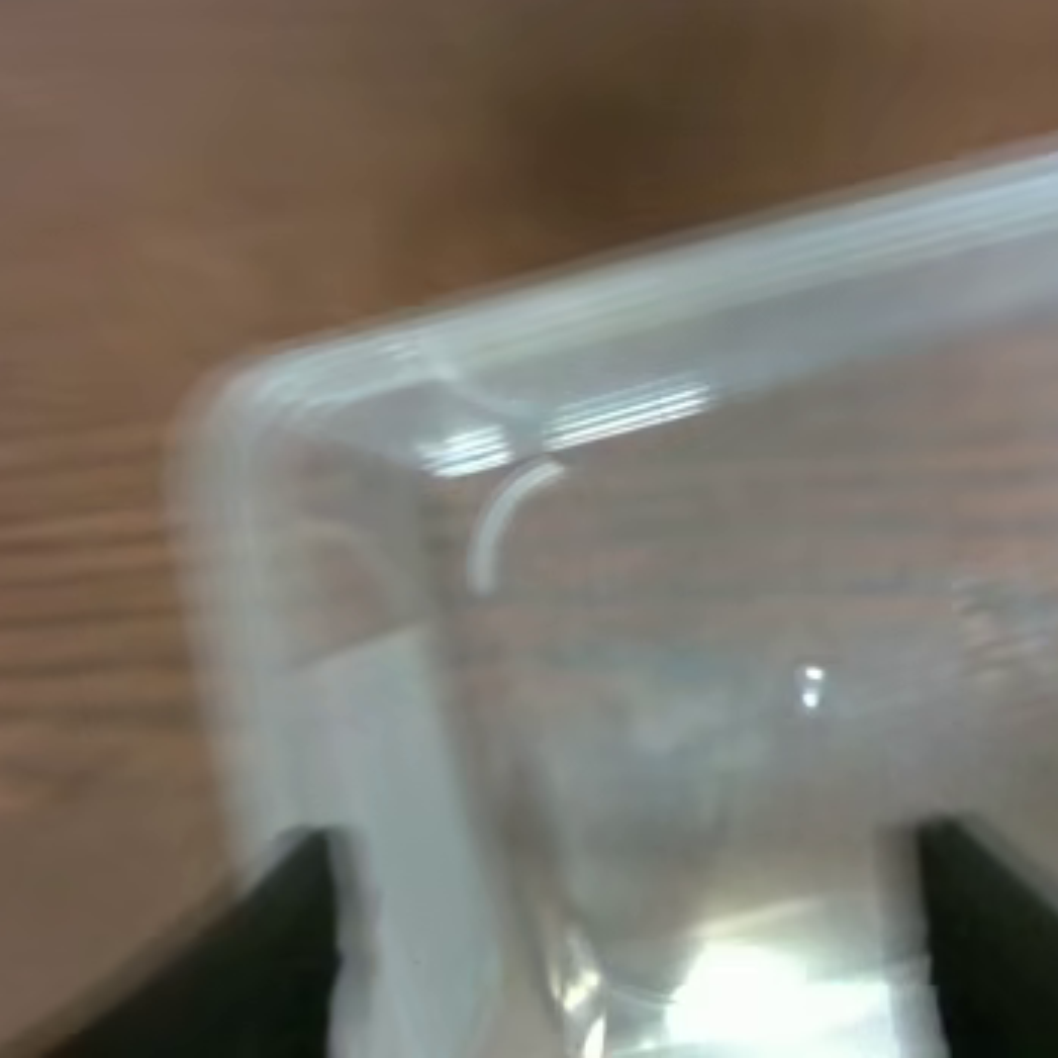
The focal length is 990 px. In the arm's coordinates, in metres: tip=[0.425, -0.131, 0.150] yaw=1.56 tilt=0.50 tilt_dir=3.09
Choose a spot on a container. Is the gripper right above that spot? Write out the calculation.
Container: at (1035, 495)
Where the gripper would land: (652, 669)
Gap right in the image ≈ 0.101 m
Gap up in the image ≈ 0.046 m
Image right, in the arm's axes = (cos(yaw), sin(yaw)) = (cos(1.56), sin(1.56)) = (0.011, 1.000)
Image up, in the arm's axes = (-sin(yaw), cos(yaw)) = (-1.000, 0.011)
Move = gap right · image right + gap up · image up = 0.101 · (0.011, 1.000) + 0.046 · (-1.000, 0.011) = (-0.045, 0.102) m
Goal = tip + move = (0.425, -0.131) + (-0.045, 0.102) = (0.380, -0.029) m
Length of the move = √((-0.045)² + 0.102²) = 0.111 m
Lined up (within 0.02 m)? 0.111 ≥ 0.02, so no
